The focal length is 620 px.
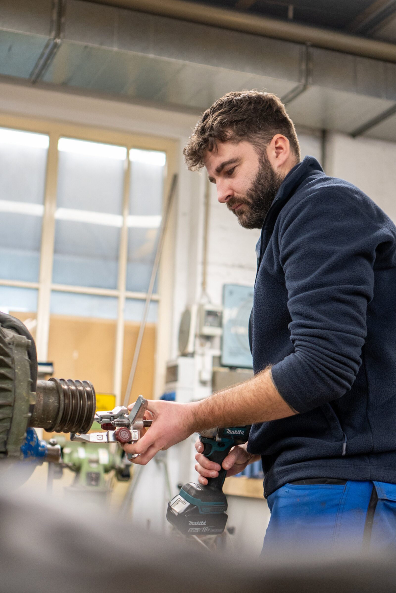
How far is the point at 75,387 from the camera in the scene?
790mm

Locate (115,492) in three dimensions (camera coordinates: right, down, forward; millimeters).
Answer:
(-542, 1293, 4066)

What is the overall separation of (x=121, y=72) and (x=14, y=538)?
164 inches

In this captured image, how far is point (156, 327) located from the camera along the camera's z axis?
470 centimetres

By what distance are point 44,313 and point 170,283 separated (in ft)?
3.17

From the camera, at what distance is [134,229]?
473 centimetres

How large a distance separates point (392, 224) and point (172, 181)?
3867mm

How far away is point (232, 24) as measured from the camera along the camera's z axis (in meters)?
3.94

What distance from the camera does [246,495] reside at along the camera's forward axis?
386cm

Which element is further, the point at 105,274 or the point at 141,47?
the point at 105,274

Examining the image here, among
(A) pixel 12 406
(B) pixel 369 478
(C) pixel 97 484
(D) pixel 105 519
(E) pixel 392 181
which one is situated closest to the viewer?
(D) pixel 105 519

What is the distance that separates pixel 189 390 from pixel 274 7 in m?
2.68

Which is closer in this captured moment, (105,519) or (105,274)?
(105,519)

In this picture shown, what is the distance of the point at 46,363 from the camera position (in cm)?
354

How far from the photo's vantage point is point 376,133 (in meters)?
4.90

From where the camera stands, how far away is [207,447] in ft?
4.14

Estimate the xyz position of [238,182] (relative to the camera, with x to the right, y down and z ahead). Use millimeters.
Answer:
(88, -246, 1333)

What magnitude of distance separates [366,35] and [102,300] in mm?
2680

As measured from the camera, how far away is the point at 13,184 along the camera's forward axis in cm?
447

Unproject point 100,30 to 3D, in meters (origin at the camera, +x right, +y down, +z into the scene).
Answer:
(-0.59, -1.61, 3.74)

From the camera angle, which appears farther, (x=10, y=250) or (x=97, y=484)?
(x=10, y=250)

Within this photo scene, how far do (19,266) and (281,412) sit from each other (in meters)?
3.72

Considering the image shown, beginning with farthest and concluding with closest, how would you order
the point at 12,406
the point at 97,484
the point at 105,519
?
the point at 97,484, the point at 12,406, the point at 105,519
